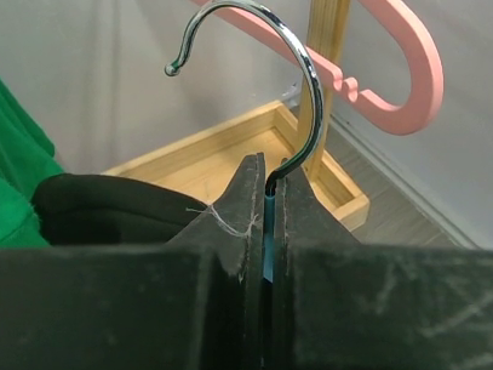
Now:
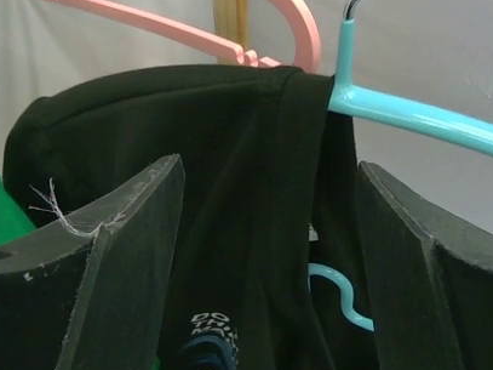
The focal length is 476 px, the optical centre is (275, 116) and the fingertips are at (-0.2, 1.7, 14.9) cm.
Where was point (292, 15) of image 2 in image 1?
[414, 52]
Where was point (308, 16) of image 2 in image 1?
[434, 57]
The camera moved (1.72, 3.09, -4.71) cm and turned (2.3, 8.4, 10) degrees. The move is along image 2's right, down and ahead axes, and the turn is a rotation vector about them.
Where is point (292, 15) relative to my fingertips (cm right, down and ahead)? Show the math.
Match in image 1: (414, 52)
Lens distortion: small
Without the rotation = (414, 52) rotated by (-2.3, -8.4, -10) degrees = (330, 57)
Disparity in y = 57 - 15 = 42 px
Pixels from centre = 57 - 116 = -59 px
Depth = (focal length · move down - pixels from centre · move ahead) / disparity = (476 · 3.09 - (-59) · (-4.71)) / 42 = (1470.84 - 277.89) / 42 = 1192.95 / 42 = 28.4 cm
Right of the camera = (x - centre x) · depth / focal length = (292 - 275) · 28.4 / 476 = 1.0 cm
Down from the camera = (y - centre y) · depth / focal length = (15 - 116) · 28.4 / 476 = -6.0 cm
Offset = (right, down, depth) - fingertips = (1.0, -6.0, 28.4) - (-0.2, 1.7, 14.9) = (1.2, -7.7, 13.5) cm
Between the fingers? no
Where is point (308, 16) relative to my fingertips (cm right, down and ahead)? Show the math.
Match in image 1: (434, 57)
Lens distortion: small
Without the rotation = (434, 57) rotated by (-2.3, -8.4, -10) degrees = (349, 58)
Disparity in y = 58 - 16 = 42 px
Pixels from centre = 58 - 116 = -58 px
Depth = (focal length · move down - pixels from centre · move ahead) / disparity = (476 · 3.09 - (-58) · (-4.71)) / 42 = (1470.84 - 273.18) / 42 = 1197.66 / 42 = 28.5 cm
Right of the camera = (x - centre x) · depth / focal length = (308 - 275) · 28.5 / 476 = 2.0 cm
Down from the camera = (y - centre y) · depth / focal length = (16 - 116) · 28.5 / 476 = -6.0 cm
Offset = (right, down, depth) - fingertips = (2.0, -6.0, 28.5) - (-0.2, 1.7, 14.9) = (2.2, -7.7, 13.6) cm
Between the fingers? no
